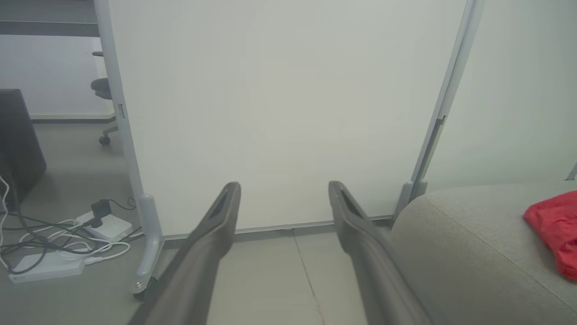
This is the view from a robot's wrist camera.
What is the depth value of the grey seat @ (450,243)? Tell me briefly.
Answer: From the viewpoint of this photo, the grey seat @ (450,243) is 0.472 metres away.
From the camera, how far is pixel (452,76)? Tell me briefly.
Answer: From the viewpoint of this photo, pixel (452,76) is 0.727 metres away.
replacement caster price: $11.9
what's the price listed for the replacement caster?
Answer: $11.9
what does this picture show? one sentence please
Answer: a robot gripper's two grey fingers point toward a white board on a wheeled frame, with cables on the floor to the left and a pale upholstered piece with red fabric on it to the right.
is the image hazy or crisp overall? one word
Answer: hazy
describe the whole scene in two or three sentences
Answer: two grey gripper fingers reach in from the bottom toward a large white panel standing on a wheeled metal frame. on the left there are tangled cables and white power strips or adapters on the floor, with part of an office chair further back. on the right is a light grey or beige padded piece of furniture with something red and fabric-like lying on it.
